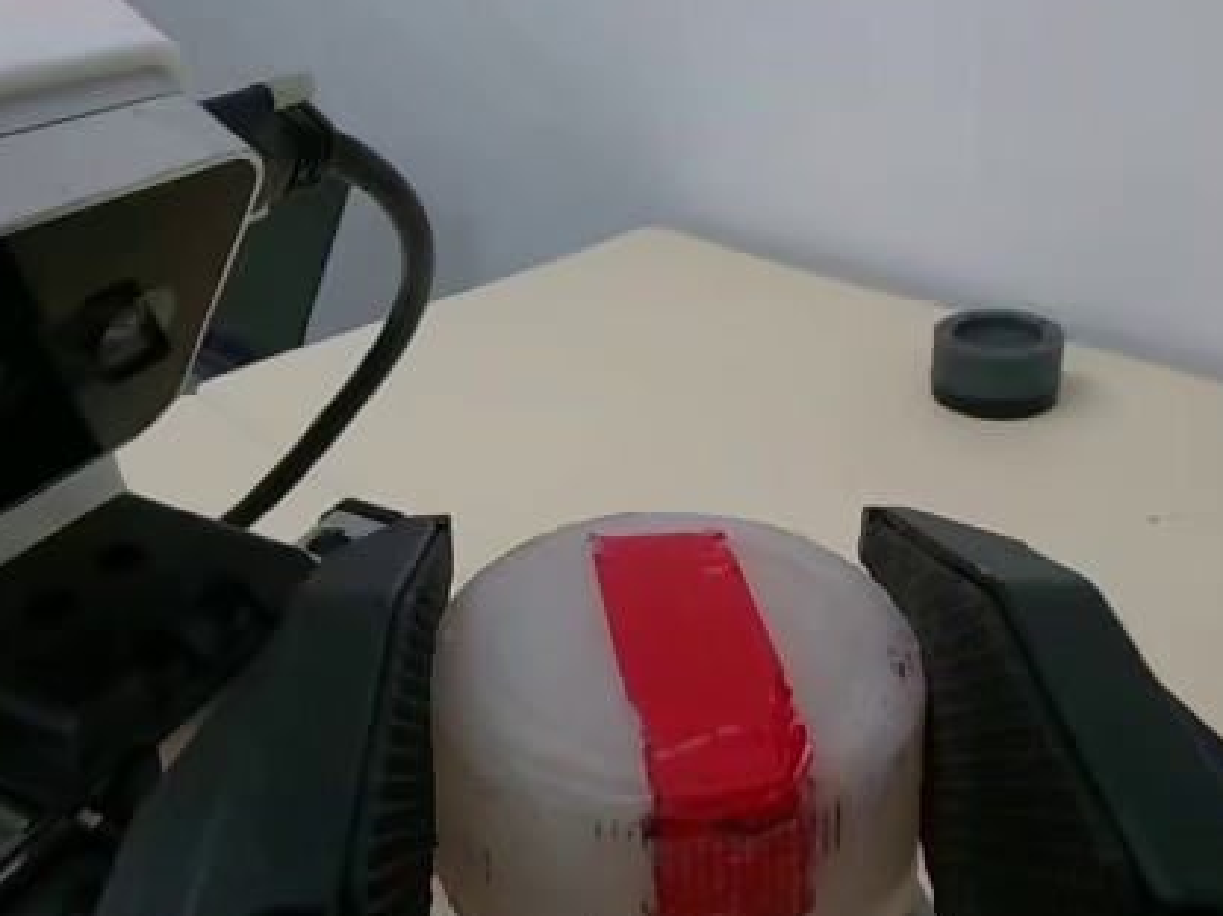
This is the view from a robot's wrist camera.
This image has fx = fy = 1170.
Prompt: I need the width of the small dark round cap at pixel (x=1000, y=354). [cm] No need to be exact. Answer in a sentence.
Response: I'd estimate 6 cm.

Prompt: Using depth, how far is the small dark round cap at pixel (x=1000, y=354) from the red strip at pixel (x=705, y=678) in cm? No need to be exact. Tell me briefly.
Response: Estimated: 55 cm.

